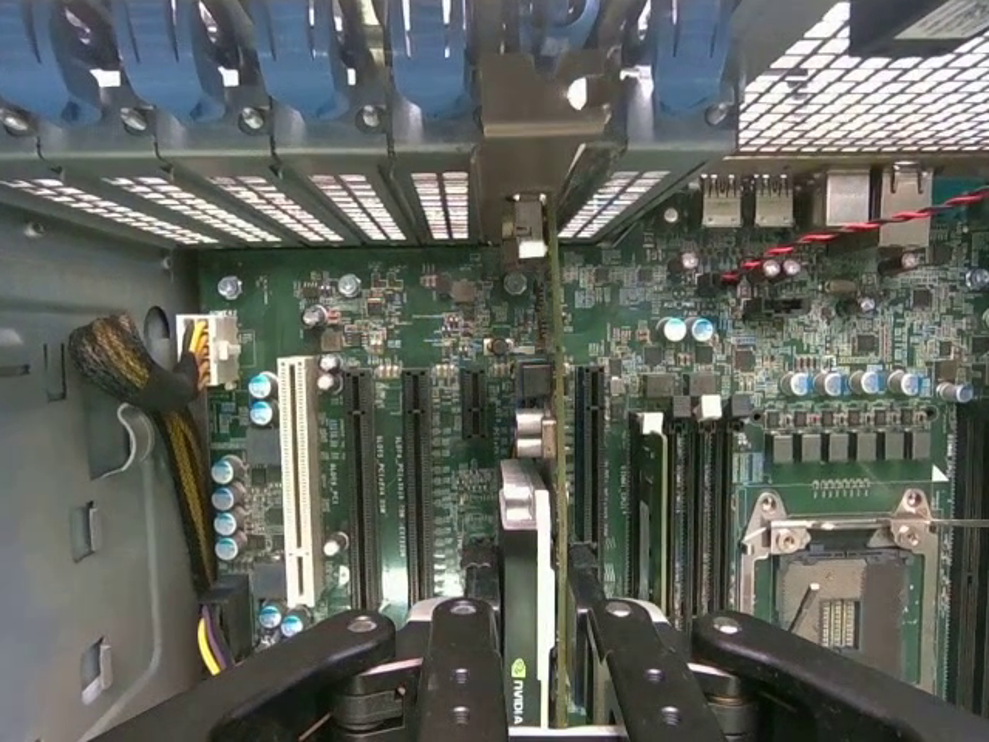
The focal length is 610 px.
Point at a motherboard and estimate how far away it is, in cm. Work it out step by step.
Location: (761, 418)
Edge pixels: (208, 408), (953, 451)
Size in the image = sqrt((953 - 208)^2 + (451 - 408)^2) = 746 px
True size ≈ 27.5 cm
Distance from the camera = focal length * true size / size in the image = 610 * 27.5 / 746 = 22.5 cm
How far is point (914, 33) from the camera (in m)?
0.083
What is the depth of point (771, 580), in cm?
22.5
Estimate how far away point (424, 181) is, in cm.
12.7
